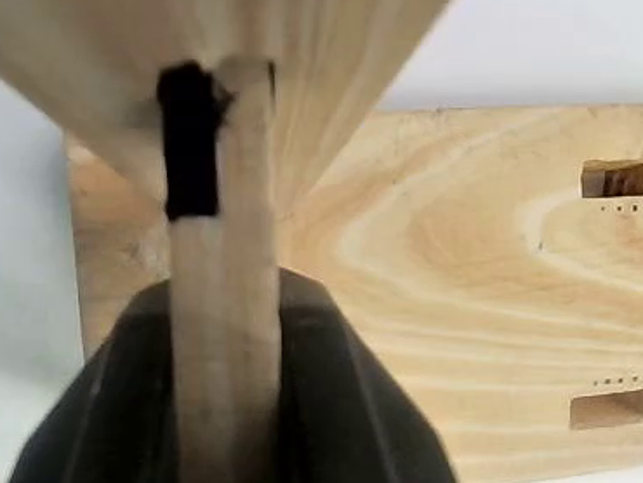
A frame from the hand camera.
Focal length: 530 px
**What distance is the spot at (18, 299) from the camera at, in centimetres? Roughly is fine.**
Depth: 15cm.

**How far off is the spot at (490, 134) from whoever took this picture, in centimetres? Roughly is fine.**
About 15cm.

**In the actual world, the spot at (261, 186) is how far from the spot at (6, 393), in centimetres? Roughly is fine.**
14cm or so.

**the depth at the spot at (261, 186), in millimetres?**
Somewhere near 60mm.

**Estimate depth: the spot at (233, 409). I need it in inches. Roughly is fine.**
The camera is 2in from the spot at (233, 409).

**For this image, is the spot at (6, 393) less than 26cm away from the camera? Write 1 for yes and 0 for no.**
1

